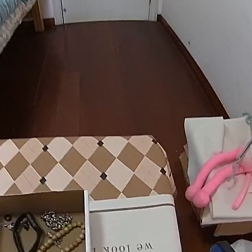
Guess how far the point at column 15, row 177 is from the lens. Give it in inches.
18.7 inches
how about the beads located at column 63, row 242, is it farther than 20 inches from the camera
No
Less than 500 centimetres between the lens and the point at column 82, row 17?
Yes
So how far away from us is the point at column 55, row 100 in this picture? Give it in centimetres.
137.3 centimetres
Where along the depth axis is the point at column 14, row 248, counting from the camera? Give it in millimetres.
367 millimetres
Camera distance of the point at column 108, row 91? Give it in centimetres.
144.5 centimetres
